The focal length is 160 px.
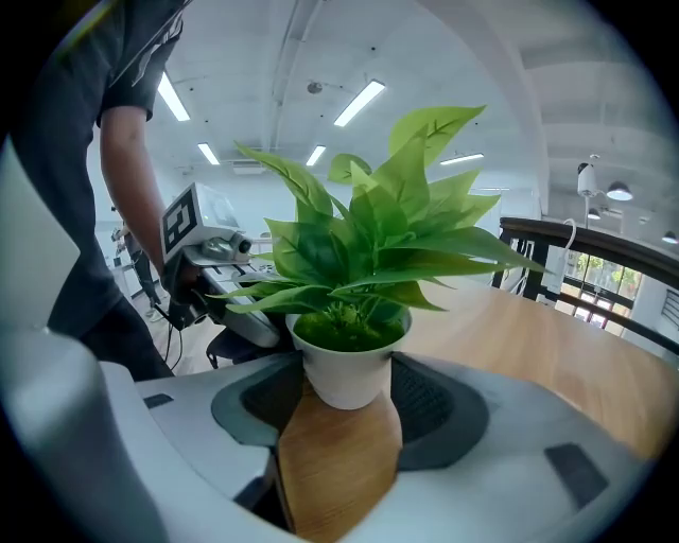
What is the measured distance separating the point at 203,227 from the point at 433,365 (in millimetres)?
192

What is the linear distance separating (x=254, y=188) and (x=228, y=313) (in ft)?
17.595

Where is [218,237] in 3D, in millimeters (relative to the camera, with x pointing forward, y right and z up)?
(141, -133, 39)

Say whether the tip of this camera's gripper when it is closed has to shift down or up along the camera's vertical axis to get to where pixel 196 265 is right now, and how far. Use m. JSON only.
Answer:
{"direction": "up", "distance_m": 0.060}

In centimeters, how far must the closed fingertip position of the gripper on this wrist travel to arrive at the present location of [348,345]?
1.1

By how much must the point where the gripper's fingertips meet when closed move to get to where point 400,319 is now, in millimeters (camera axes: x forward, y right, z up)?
(4, 48, 20)

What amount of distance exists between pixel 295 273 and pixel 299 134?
4.671 meters

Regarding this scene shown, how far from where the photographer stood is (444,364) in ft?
0.205

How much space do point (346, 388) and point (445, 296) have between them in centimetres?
42.2

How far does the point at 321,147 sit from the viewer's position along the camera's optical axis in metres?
2.979

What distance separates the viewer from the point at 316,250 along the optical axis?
0.328 ft

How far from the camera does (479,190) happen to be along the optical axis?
132.18 inches

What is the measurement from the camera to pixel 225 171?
11.665 ft

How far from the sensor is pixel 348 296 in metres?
0.100

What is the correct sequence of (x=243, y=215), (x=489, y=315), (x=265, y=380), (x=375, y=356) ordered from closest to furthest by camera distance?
(x=265, y=380) → (x=375, y=356) → (x=489, y=315) → (x=243, y=215)

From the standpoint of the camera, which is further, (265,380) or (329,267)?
(329,267)

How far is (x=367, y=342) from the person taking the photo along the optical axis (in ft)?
0.360

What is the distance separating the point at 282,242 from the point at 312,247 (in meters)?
0.021

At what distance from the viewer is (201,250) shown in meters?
0.126

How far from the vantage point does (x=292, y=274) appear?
10.4 cm

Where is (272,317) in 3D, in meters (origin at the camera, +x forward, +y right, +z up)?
(0.141, -0.068, -0.041)

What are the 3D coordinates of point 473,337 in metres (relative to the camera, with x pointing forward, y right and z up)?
(0.232, 0.234, -0.116)

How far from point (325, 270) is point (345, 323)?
4.1 cm

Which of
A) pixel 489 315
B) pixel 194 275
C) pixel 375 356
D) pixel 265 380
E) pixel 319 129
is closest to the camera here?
pixel 265 380

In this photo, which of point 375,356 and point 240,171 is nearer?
point 375,356

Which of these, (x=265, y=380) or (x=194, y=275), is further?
(x=194, y=275)

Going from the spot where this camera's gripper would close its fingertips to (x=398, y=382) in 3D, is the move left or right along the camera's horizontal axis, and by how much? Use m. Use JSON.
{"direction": "right", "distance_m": 0.038}
